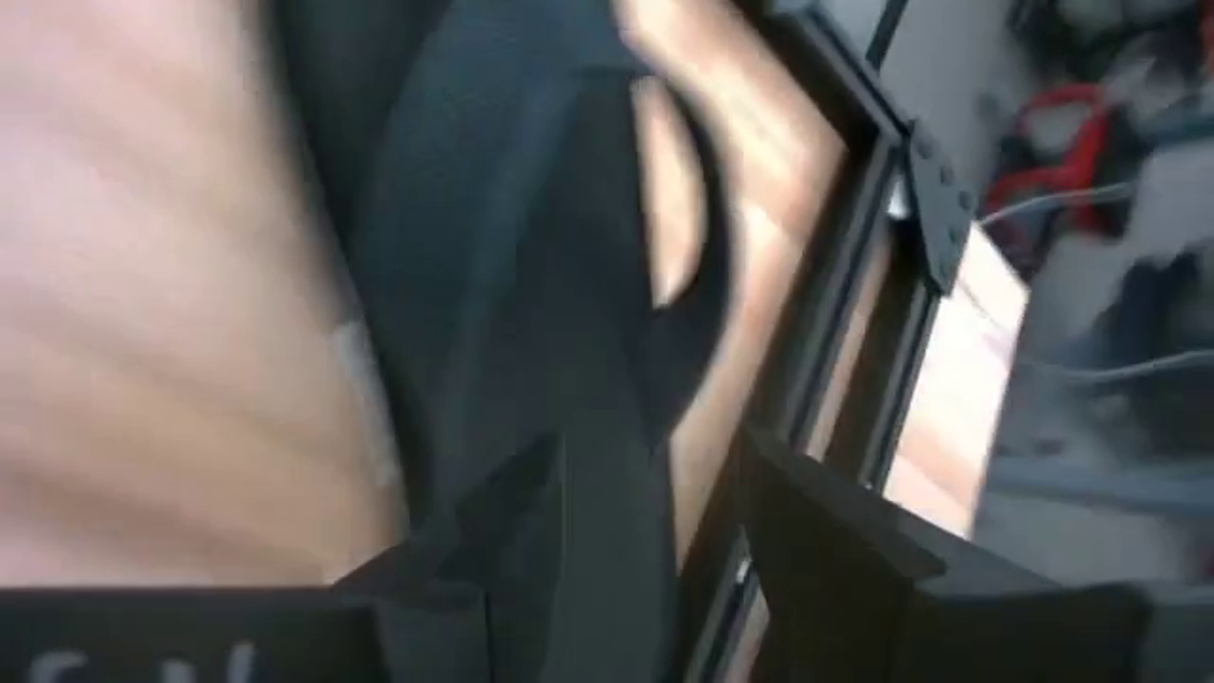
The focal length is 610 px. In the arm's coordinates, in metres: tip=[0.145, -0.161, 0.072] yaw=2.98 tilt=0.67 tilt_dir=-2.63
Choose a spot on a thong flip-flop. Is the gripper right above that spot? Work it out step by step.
Thong flip-flop: pixel (551, 285)
Going straight down, the gripper lands at: (472, 414)
Offset right in the image ≈ 0.028 m
Offset up in the image ≈ 0.042 m
Image right, in the arm's axes = (cos(yaw), sin(yaw)) = (cos(2.98), sin(2.98)) = (-0.987, 0.161)
Image up, in the arm's axes = (-sin(yaw), cos(yaw)) = (-0.161, -0.987)
Move = offset right × image right + offset up × image up = 0.028 × (-0.987, 0.161) + 0.042 × (-0.161, -0.987) = (-0.034, -0.037) m
Target = tip + move = (0.145, -0.161) + (-0.034, -0.037) = (0.111, -0.198) m
Distance to move = √((-0.034)² + (-0.037)²) = 0.050 m
Lined up (within 0.02 m)? 0.050 ≥ 0.02, so no
